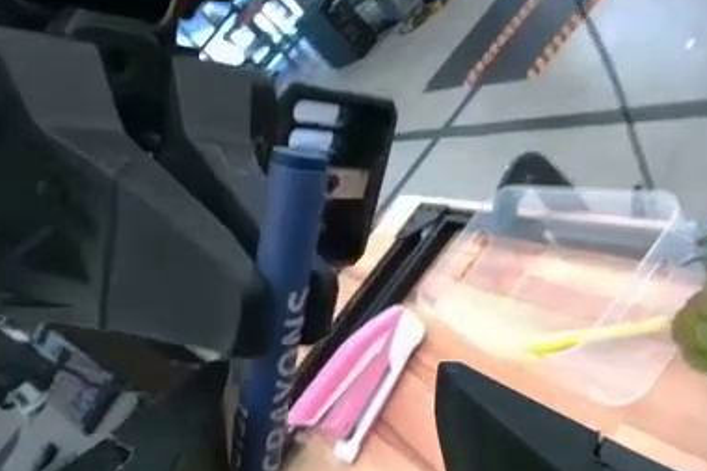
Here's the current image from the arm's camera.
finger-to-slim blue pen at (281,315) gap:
27 millimetres
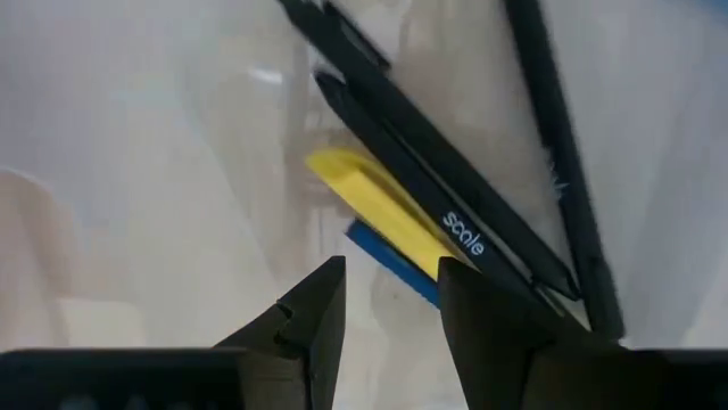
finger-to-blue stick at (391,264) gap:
27 millimetres
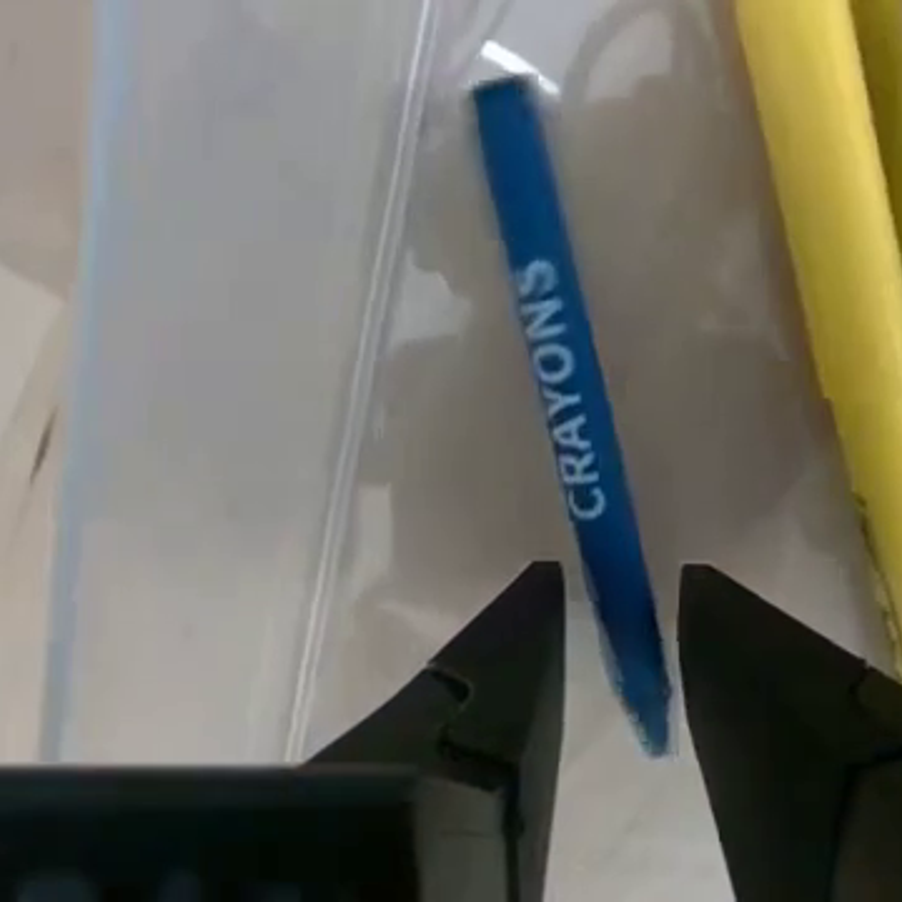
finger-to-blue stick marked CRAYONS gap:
33 millimetres
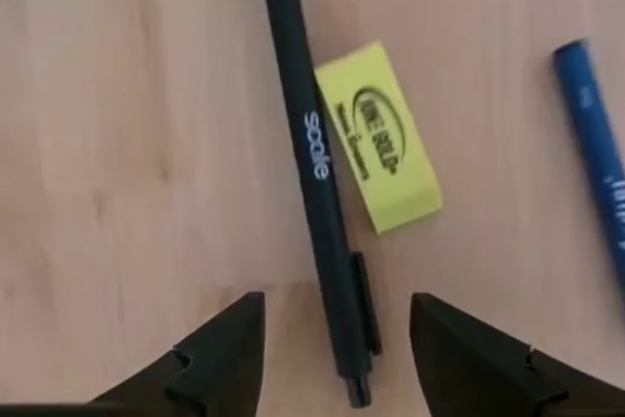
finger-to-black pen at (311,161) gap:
39 millimetres
